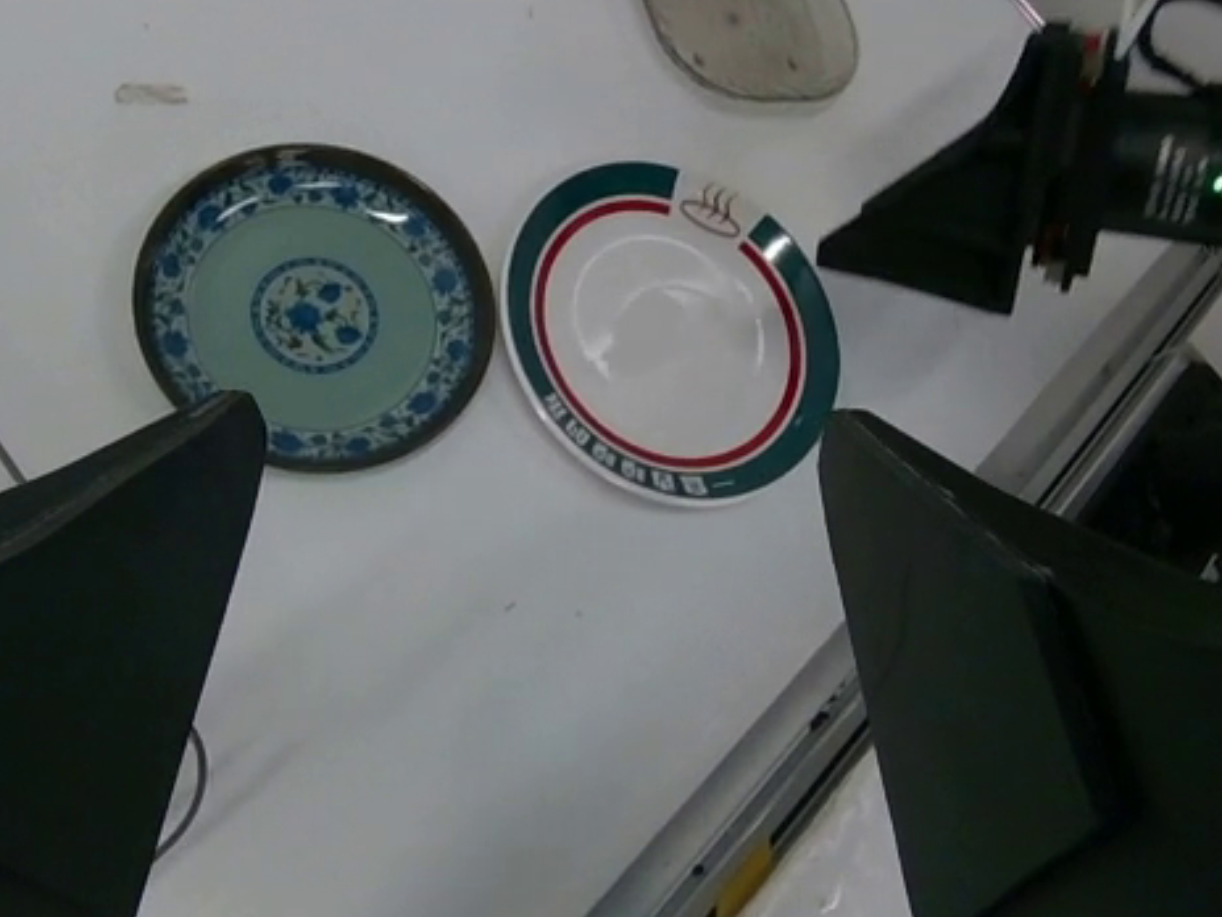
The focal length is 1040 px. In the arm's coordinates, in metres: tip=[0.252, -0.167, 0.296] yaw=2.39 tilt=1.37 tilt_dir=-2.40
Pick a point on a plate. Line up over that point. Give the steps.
Plate: at (672, 349)
Where the gripper would land: (288, 676)
Error right in the image ~ 0.162 m
Error up in the image ~ 0.161 m
Image right, in the arm's axes = (cos(yaw), sin(yaw)) = (cos(2.39), sin(2.39)) = (-0.731, 0.683)
Image up, in the arm's axes = (-sin(yaw), cos(yaw)) = (-0.683, -0.731)
Move = error right * image right + error up * image up = 0.162 * (-0.731, 0.683) + 0.161 * (-0.683, -0.731) = (-0.228, -0.007) m
Target = tip + move = (0.252, -0.167) + (-0.228, -0.007) = (0.024, -0.174) m
Distance to move = sqrt((-0.228)**2 + (-0.007)**2) = 0.228 m
Lined up to begin with (within 0.02 m)? 0.228 >= 0.02, so no
